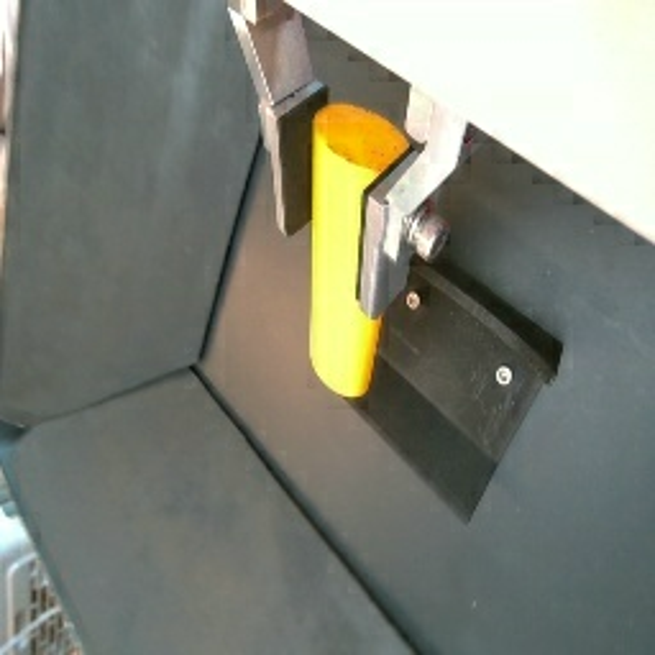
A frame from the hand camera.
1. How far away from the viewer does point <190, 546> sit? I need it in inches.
15.3 inches.
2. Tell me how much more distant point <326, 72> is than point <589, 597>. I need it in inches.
2.9 inches.
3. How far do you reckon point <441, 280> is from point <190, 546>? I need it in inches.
12.1 inches.
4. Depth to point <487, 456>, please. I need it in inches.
11.3 inches.
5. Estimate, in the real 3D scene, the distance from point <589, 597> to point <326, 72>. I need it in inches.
14.0 inches.
